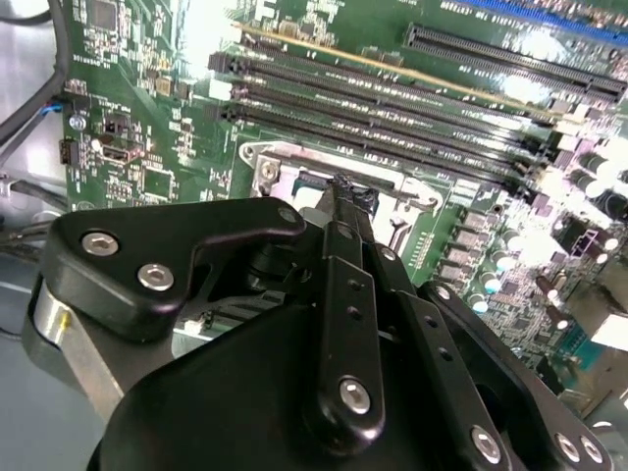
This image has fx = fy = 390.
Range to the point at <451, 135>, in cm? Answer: 17.6 cm
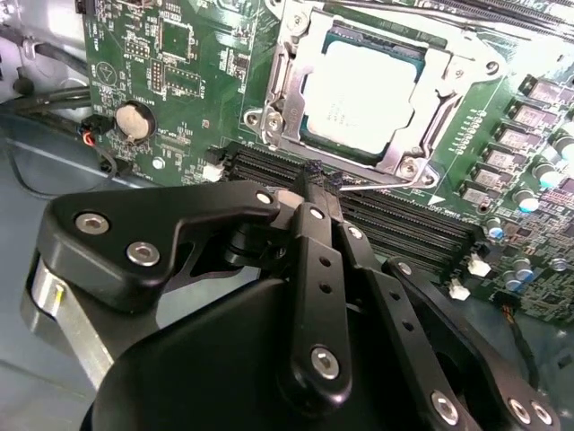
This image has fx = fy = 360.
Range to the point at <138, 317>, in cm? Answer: 7.0 cm
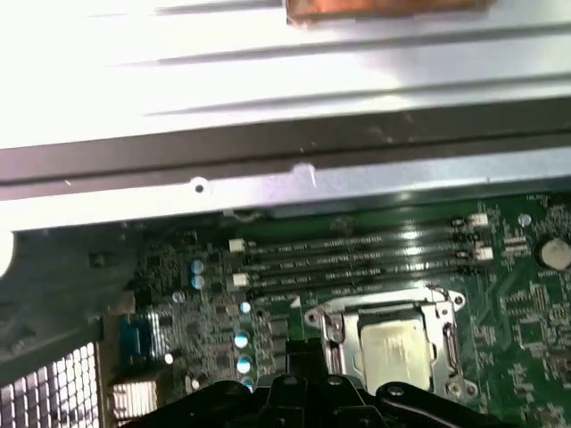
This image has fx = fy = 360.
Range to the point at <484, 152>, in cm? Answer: 8.0 cm
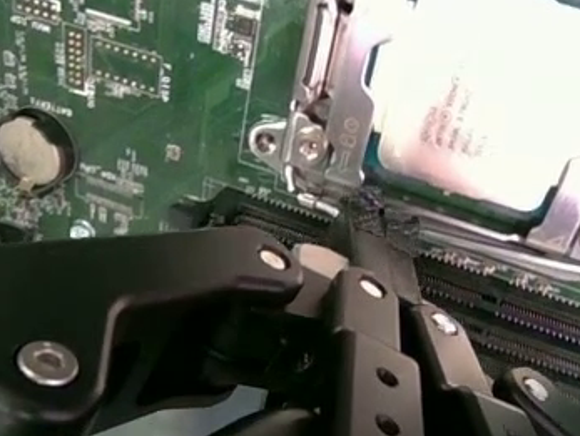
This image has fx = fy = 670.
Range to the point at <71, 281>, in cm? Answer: 8.5 cm
